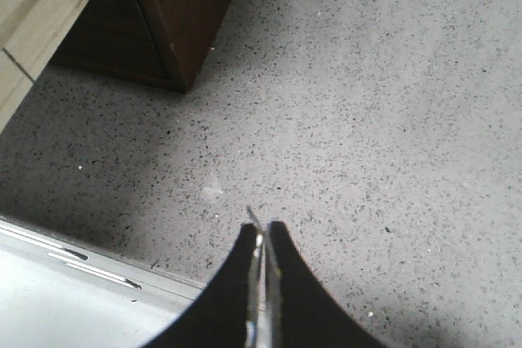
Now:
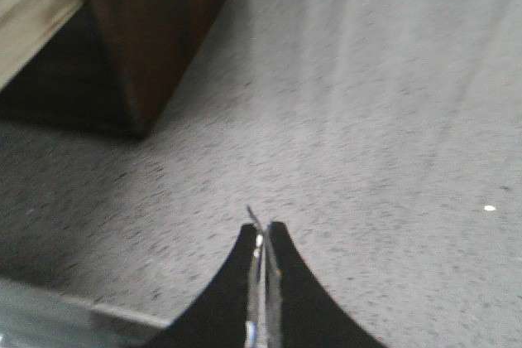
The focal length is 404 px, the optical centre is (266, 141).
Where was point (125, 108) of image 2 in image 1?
[170, 64]
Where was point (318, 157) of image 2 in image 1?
[371, 122]
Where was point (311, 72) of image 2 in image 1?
[367, 16]
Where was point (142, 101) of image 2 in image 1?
[188, 55]
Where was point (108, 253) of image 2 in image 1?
[161, 216]
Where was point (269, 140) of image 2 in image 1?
[318, 100]
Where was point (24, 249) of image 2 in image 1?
[80, 207]
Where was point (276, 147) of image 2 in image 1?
[326, 109]
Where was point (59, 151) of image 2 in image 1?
[102, 101]
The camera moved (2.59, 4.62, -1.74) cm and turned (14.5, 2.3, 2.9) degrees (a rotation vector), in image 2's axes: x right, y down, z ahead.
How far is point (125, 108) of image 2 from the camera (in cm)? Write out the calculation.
In image 1: (170, 64)
Lens distortion: small
Without the rotation = (170, 64) rotated by (-14.5, -2.3, -2.9) degrees = (153, 172)
Shift in y = 172 - 108 = 64 px
Pixels from centre = 172 - 141 = 31 px
Depth = (focal length * move down - pixels from centre * move ahead) / shift = (404 * 4.62 - 31 * (-1.74)) / 64 = (1866.48 - (-53.94)) / 64 = 1920.42 / 64 = 30.0 cm
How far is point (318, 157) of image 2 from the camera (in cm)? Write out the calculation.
In image 1: (371, 122)
Lens distortion: small
Without the rotation = (371, 122) rotated by (-14.5, -2.3, -2.9) degrees = (357, 220)
Shift in y = 220 - 157 = 63 px
Pixels from centre = 220 - 141 = 79 px
Depth = (focal length * move down - pixels from centre * move ahead) / shift = (404 * 4.62 - 79 * (-1.74)) / 63 = (1866.48 - (-137.46)) / 63 = 2003.94 / 63 = 31.8 cm
